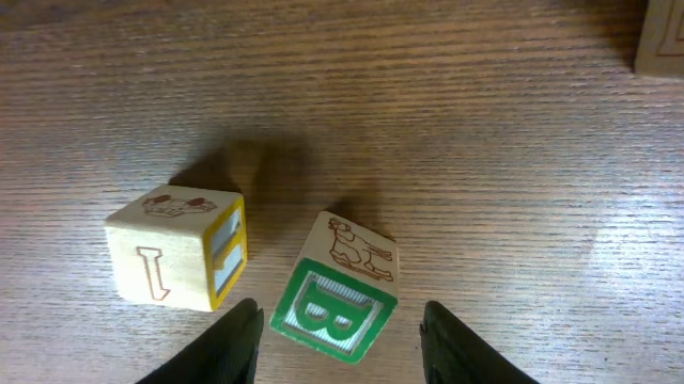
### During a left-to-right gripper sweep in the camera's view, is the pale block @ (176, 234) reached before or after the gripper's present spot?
before

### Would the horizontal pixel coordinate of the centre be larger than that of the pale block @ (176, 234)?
yes

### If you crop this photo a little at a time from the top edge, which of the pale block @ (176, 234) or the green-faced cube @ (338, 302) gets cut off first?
the pale block

